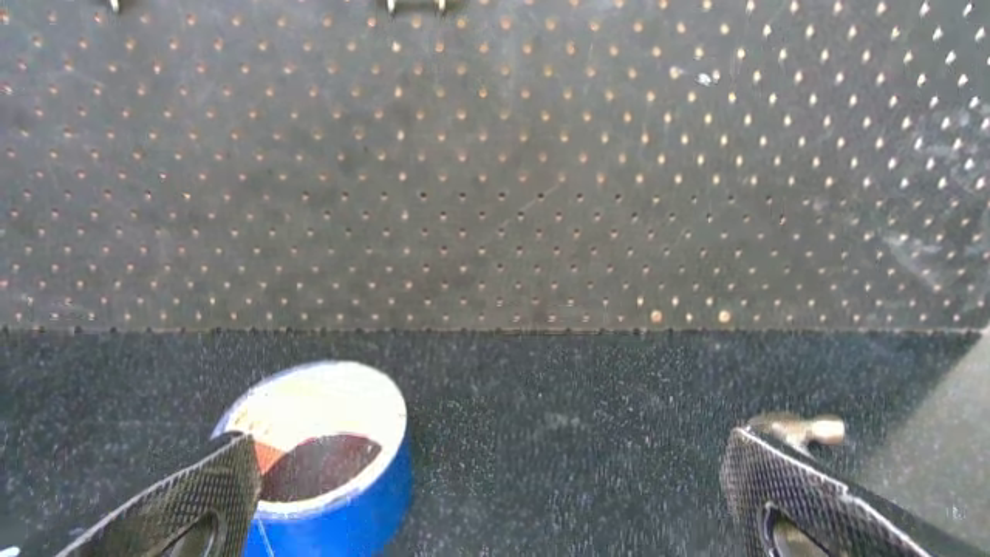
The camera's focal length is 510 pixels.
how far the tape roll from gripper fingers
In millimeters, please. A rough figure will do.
200
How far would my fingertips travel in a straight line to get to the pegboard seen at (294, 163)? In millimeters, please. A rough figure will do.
276
